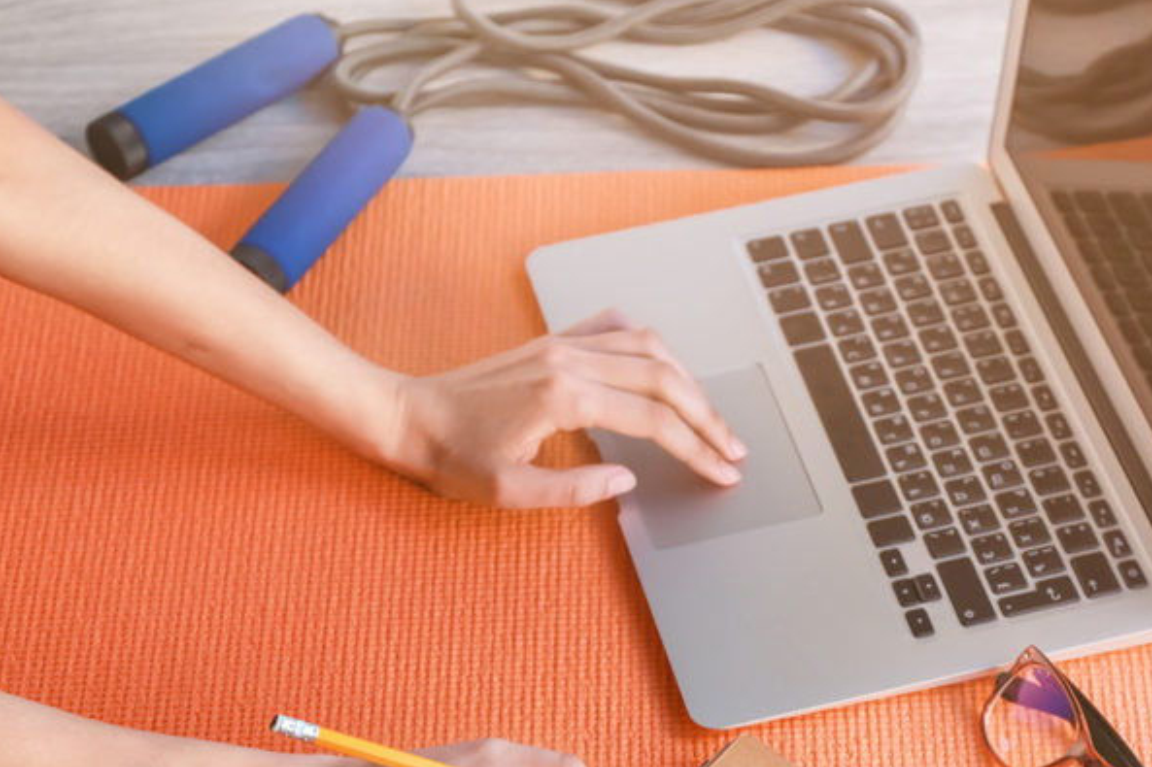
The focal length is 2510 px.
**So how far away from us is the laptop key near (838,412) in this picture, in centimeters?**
Around 122.1 cm.

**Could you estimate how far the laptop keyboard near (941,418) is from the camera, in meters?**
Close to 1.214 m.

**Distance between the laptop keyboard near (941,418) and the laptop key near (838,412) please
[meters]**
0.051 m or so.

